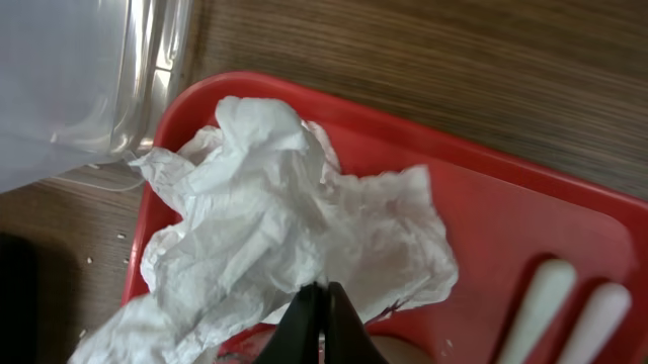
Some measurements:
Question: What's the distance to point 374,133 from the camera position?
A: 179 millimetres
B: 257 millimetres
Answer: A: 179 millimetres

Question: What's the camera depth reading for point 589,17?
A: 65 millimetres
B: 171 millimetres
C: 105 millimetres
Answer: B: 171 millimetres

Question: Is point 125,255 more remote from the camera than point 226,37?
A: No
B: Yes
Answer: B: Yes

Question: Range to point 517,122?
A: 399 millimetres
B: 38 millimetres
C: 183 millimetres
D: 84 millimetres
Answer: C: 183 millimetres

Question: Give the depth of point 171,164 relative to the camera.
A: 82 millimetres
B: 40 millimetres
C: 169 millimetres
Answer: C: 169 millimetres

Question: Please tell me the depth of point 537,92 as seen from the camera.
A: 336 millimetres
B: 96 millimetres
C: 51 millimetres
D: 179 millimetres
Answer: D: 179 millimetres

